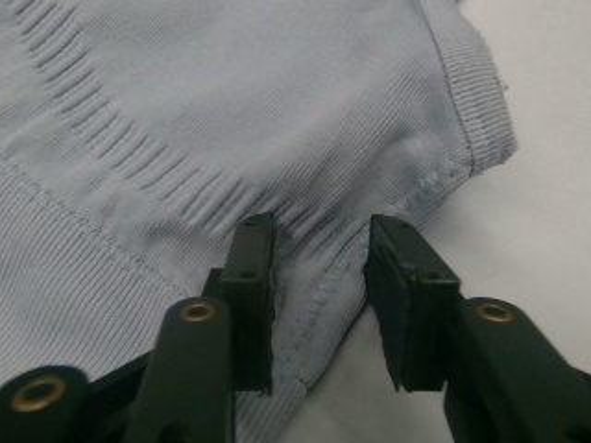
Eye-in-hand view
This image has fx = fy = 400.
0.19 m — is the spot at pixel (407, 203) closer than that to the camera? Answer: Yes
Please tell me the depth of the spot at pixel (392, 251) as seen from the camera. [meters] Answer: It's 0.079 m away.
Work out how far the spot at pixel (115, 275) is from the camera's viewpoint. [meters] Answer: Maybe 0.099 m.
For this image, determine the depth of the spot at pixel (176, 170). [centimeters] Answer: Approximately 10.6 cm.
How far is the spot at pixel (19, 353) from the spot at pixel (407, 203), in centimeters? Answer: It comes to 10.2 cm.
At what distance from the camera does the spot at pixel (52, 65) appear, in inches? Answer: About 5.2 in from the camera.
